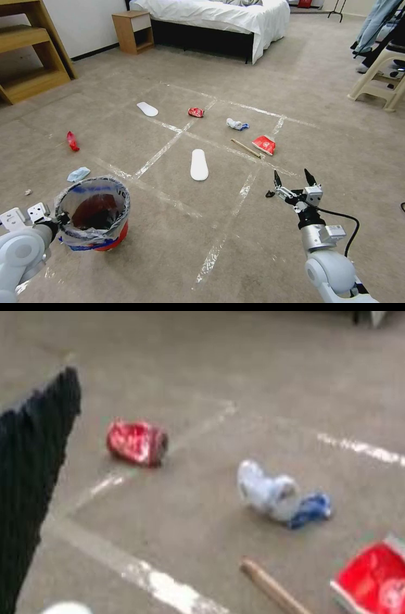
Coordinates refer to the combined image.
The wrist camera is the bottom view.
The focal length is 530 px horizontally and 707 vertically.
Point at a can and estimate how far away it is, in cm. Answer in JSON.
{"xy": [137, 444], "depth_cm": 118.0}
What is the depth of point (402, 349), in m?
1.99
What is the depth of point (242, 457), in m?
1.21
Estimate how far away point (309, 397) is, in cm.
155.3
